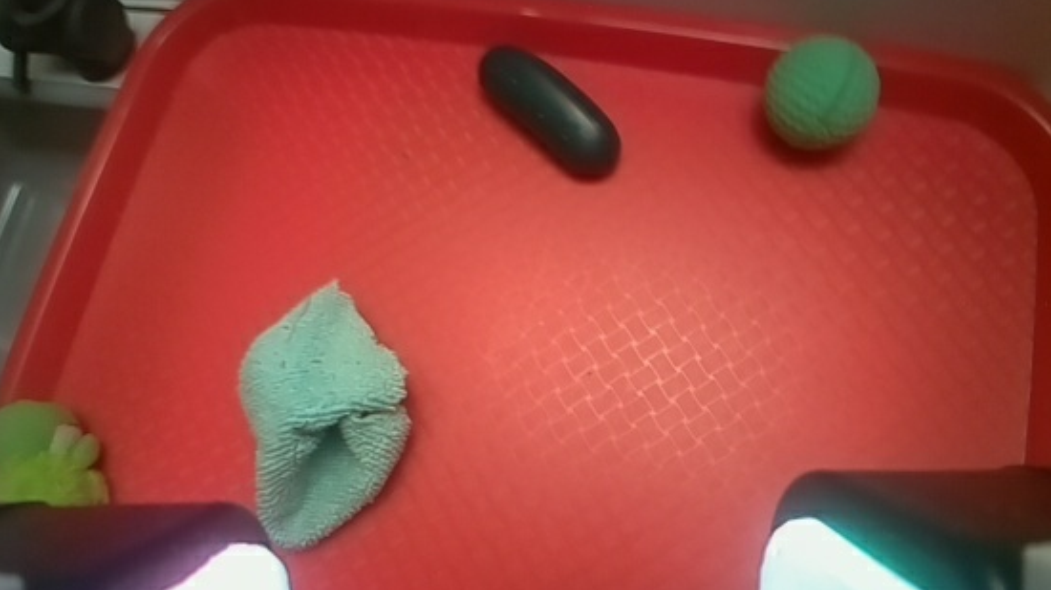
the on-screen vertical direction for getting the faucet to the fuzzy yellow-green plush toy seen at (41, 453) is down
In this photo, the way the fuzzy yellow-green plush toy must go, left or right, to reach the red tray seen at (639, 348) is right.
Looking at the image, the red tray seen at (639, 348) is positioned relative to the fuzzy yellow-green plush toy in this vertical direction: up.
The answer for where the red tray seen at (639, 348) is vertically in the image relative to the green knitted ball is down.
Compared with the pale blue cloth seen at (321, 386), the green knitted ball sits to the right in the photo.
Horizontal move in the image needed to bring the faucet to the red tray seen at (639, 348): right.
